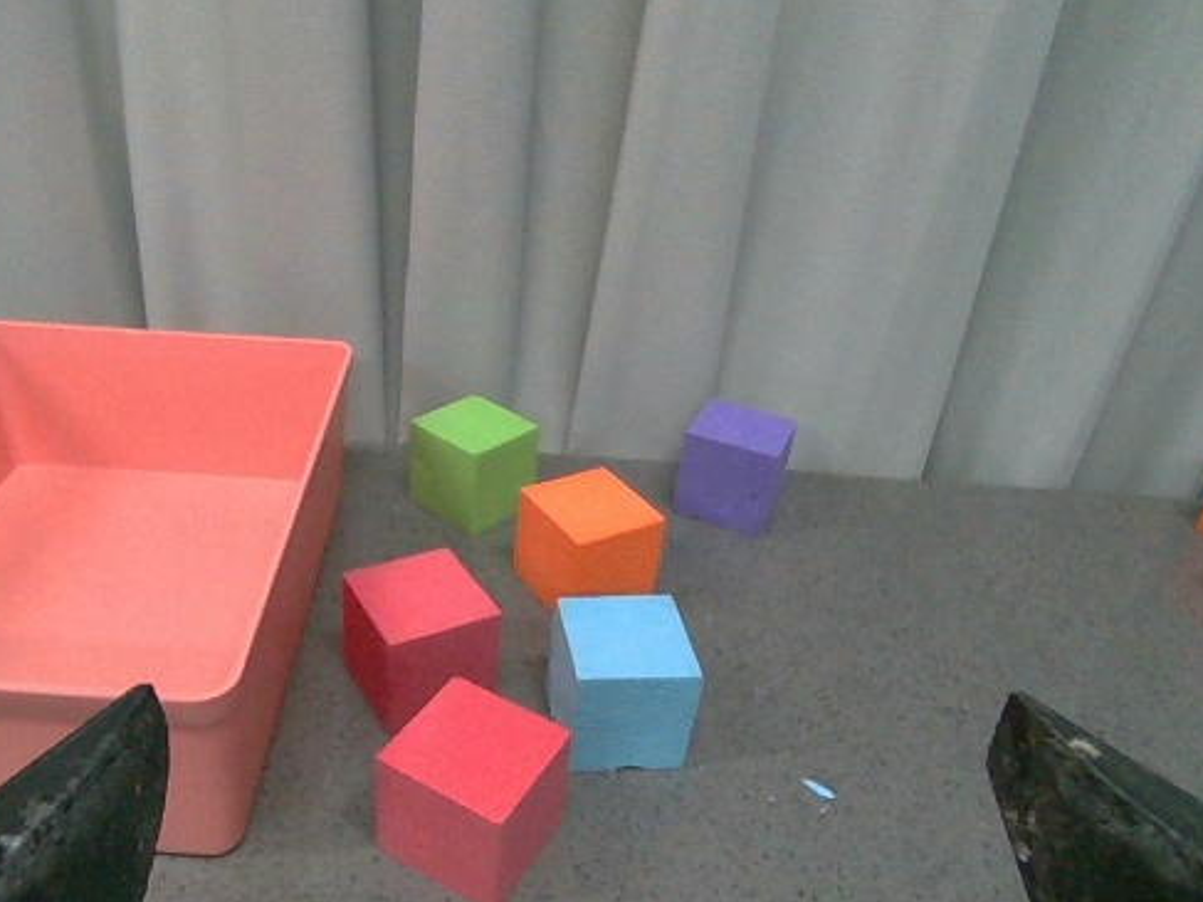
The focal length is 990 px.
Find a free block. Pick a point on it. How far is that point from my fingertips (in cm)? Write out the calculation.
Where the fingertips would meet: pixel (566, 751), depth: about 10.2 cm
Free block: pixel (473, 777), depth: about 38.9 cm
Forward = object depth - fingertip depth = 38.9 - 10.2 = 28.7 cm
Right of the fingertips: about -1.2 cm
Down from the fingertips: about 7.1 cm
Straight-line distance = sqrt(forward^2 + right^2 + down^2) = sqrt(28.7^2 + (-1.2)^2 + 7.1^2) = 29.6 cm
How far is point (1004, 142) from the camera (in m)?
0.592
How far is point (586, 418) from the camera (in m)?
0.715
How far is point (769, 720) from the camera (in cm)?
51.0
